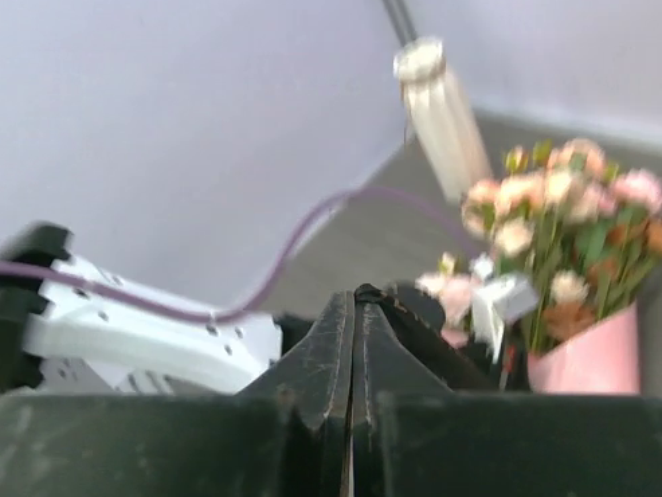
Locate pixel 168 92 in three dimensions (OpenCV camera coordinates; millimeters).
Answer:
(-235, -227, 775)

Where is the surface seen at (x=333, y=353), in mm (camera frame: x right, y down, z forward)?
(1, 20, 98)

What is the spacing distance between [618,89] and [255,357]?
2.081 ft

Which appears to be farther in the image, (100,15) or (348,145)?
(348,145)

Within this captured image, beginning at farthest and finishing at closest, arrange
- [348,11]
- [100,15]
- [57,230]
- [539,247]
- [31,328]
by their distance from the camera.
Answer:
[348,11], [100,15], [539,247], [57,230], [31,328]

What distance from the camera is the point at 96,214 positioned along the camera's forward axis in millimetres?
780

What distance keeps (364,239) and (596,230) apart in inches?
14.64

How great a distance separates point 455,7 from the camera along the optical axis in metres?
0.843

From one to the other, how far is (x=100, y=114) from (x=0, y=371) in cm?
45.6

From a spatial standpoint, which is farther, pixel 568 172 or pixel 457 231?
pixel 457 231

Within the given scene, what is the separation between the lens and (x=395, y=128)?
1.025 meters

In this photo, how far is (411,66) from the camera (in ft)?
2.214

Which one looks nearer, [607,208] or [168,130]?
[607,208]

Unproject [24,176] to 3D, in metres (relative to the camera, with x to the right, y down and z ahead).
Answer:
(-0.403, -0.095, 0.714)

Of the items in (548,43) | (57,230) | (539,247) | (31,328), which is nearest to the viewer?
(31,328)

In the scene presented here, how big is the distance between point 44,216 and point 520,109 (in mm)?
763

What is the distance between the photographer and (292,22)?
33.05 inches

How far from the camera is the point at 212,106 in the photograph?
0.818 m

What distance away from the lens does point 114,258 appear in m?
0.815

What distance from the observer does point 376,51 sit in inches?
37.08

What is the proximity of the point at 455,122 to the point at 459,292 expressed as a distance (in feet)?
0.790

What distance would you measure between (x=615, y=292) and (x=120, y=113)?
0.671 meters

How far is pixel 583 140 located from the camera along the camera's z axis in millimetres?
782
